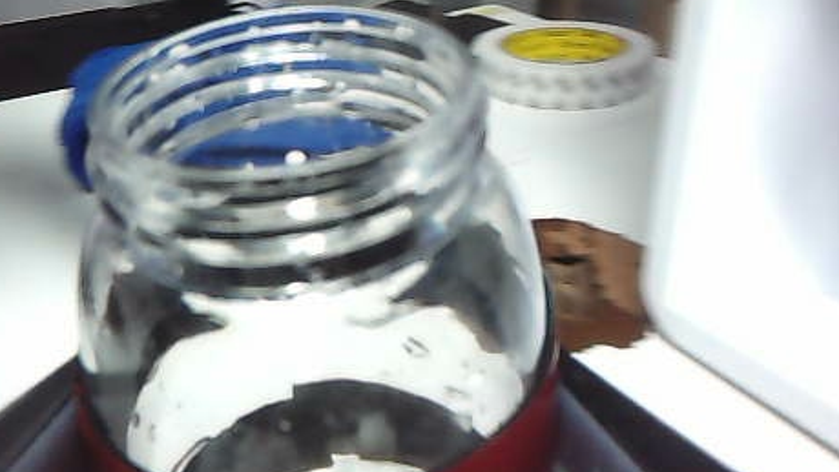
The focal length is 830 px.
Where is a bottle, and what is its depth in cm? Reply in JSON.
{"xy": [320, 383], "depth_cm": 8.0}
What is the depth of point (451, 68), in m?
0.090
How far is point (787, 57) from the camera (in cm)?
24.8
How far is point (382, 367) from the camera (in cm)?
8.0
